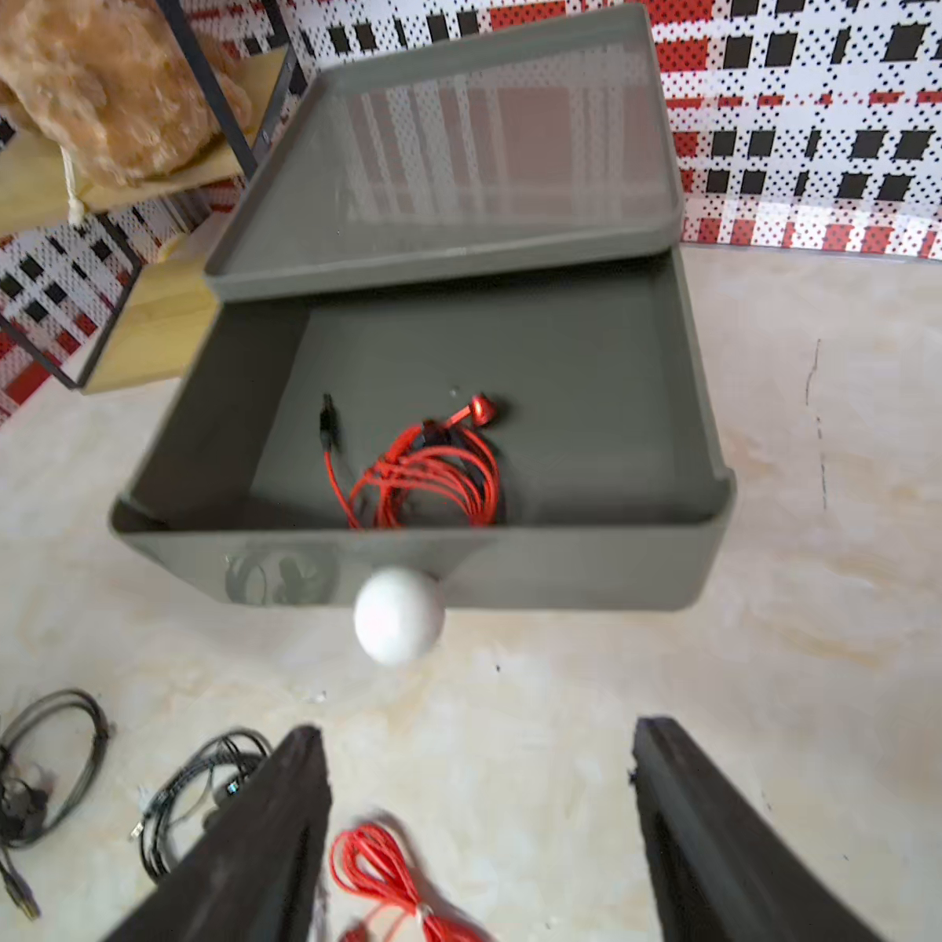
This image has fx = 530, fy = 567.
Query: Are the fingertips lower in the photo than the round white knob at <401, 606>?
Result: yes
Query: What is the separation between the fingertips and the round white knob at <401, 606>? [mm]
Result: 69
